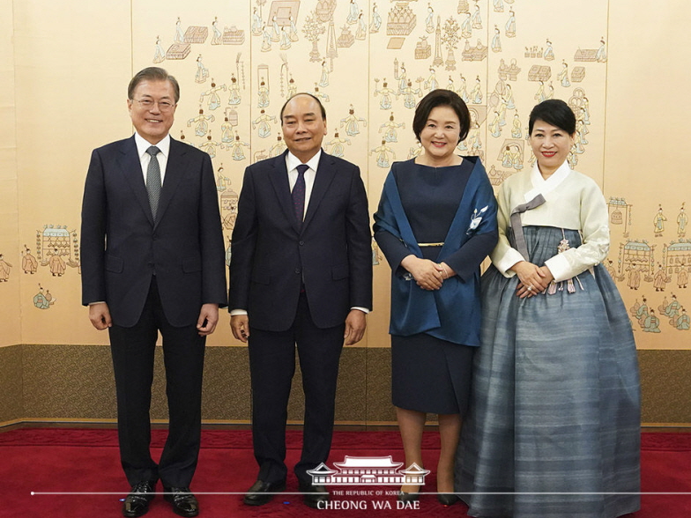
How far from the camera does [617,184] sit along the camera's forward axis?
12.8ft

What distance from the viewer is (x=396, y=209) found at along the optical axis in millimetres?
2976

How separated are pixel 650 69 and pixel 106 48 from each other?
313cm

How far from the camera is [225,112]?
3.94 meters

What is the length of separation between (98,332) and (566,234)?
275 centimetres

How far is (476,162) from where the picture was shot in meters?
3.00

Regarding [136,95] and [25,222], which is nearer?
[136,95]

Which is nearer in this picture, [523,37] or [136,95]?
[136,95]

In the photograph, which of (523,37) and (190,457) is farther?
(523,37)

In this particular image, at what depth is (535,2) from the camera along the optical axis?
3825mm

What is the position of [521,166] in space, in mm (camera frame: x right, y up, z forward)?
(1027, 543, 3917)

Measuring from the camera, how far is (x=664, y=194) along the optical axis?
12.8ft

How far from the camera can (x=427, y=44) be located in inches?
152

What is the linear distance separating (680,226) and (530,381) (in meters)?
1.82

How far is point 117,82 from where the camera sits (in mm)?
3944

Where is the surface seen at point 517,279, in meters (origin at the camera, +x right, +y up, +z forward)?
(0.74, -0.09, 2.88)

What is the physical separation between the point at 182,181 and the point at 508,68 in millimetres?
2030

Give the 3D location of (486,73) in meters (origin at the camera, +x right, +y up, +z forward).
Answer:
(0.81, 1.07, 3.87)

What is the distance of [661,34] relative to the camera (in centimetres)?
381

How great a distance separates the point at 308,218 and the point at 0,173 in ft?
6.80

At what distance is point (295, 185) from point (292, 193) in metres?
0.04
